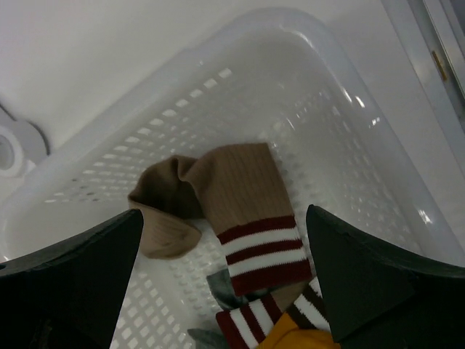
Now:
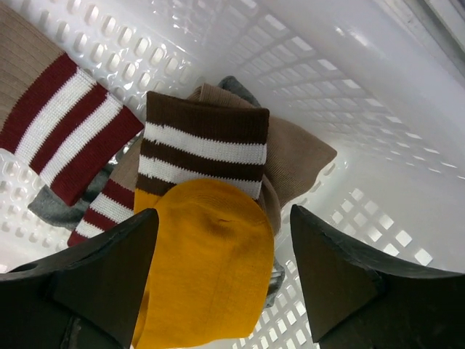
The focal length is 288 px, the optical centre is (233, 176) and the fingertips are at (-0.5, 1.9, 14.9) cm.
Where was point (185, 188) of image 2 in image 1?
[316, 335]
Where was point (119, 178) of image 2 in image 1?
[277, 298]
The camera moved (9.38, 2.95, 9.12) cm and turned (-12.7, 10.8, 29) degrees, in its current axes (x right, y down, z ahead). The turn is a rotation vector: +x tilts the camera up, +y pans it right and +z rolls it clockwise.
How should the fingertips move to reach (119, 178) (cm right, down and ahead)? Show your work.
Same point in image 1: (277, 298)
Lens distortion: small
Without the rotation = (277, 298) rotated by (12.7, -10.8, -29) degrees = (258, 208)
Disparity in x = 258 − 119 = 139 px
Pixels from centre = 258 − 233 = 25 px
Depth = (focal length × move right − pixels from centre × move ahead) / disparity = (288 × 9.38 − 25 × 9.12) / 139 = (2701.44 − 228) / 139 = 2473.44 / 139 = 17.8 cm
Right of the camera = (x − centre x) × depth / focal length = (119 − 233) × 17.8 / 288 = -7.0 cm
Down from the camera = (y − centre y) × depth / focal length = (178 − 176) × 17.8 / 288 = 0.1 cm
Offset = (right, down, depth) − fingertips = (-7.0, 0.1, 17.8) − (-0.5, 1.9, 14.9) = (-6.5, -1.8, 2.9) cm
Between the fingers? no
